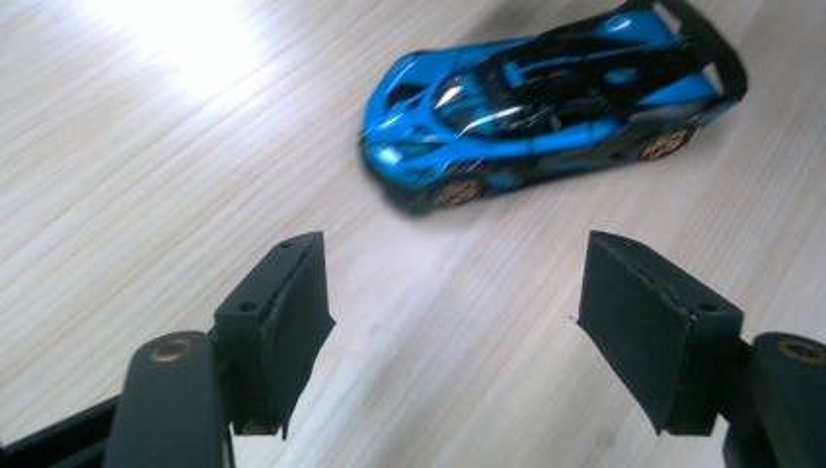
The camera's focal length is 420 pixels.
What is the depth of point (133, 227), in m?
0.177
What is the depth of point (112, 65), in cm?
21.9
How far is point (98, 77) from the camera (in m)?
0.215
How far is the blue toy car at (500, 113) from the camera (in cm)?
16.5
